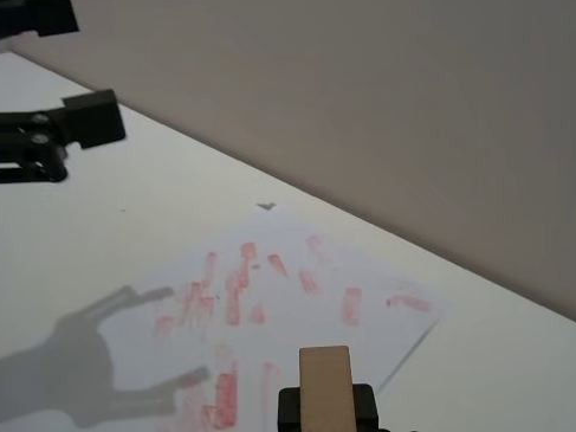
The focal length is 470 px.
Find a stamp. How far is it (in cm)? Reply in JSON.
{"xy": [325, 413], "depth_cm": 14.8}
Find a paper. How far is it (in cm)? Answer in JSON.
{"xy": [390, 334], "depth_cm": 35.5}
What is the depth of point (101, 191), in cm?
45.8
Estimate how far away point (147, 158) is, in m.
0.502
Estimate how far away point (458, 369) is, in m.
0.335
